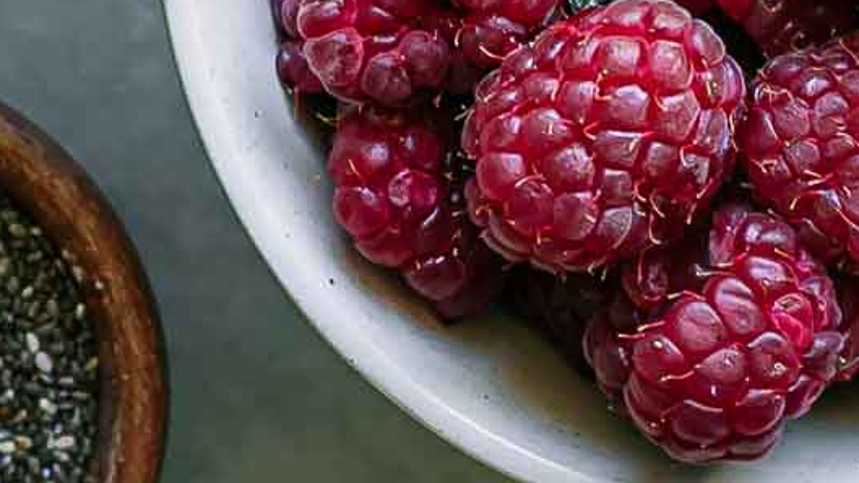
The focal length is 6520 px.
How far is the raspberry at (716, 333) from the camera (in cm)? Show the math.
Edges: (627, 421), (817, 260)
True size ≈ 2.1 cm
Apparent size = √((817 - 627)² + (421 - 260)²) = 249 px
Depth = focal length × true size / apparent size = 6520 × 2.1 / 249 = 55.0 cm
